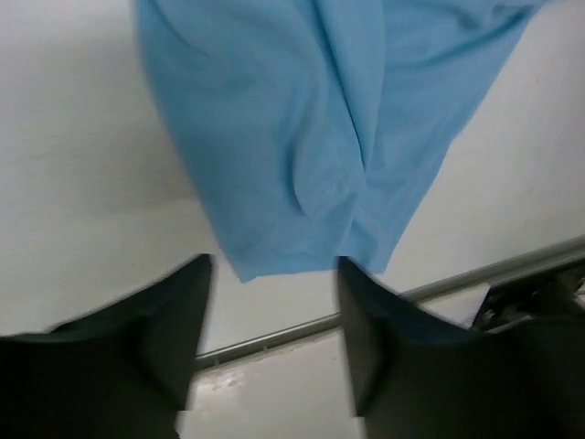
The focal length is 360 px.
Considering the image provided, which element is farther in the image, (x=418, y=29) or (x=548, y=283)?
(x=548, y=283)

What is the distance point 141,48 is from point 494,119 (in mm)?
268

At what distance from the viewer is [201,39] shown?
184mm

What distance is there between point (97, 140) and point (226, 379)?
10.98 inches

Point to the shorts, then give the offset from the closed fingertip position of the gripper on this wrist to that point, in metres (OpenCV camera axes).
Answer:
[302,137], offset (0.016, -0.073, 0.089)

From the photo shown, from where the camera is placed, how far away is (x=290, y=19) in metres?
0.193

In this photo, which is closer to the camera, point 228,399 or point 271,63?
point 271,63

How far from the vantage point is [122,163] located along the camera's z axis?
21.1cm

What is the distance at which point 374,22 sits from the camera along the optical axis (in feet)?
0.687

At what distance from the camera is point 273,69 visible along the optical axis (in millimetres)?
206

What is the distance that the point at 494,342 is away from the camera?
40mm

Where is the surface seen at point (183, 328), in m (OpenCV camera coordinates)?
(-0.031, 0.032, 0.109)

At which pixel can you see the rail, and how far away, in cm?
(457,285), 43.4 cm

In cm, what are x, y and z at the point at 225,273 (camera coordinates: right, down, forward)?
(-4.9, 4.2, 29.4)

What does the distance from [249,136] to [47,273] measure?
16.4cm

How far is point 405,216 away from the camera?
0.323 meters

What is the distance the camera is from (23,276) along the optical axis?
0.234 m

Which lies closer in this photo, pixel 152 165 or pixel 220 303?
pixel 152 165

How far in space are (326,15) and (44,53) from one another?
143 mm
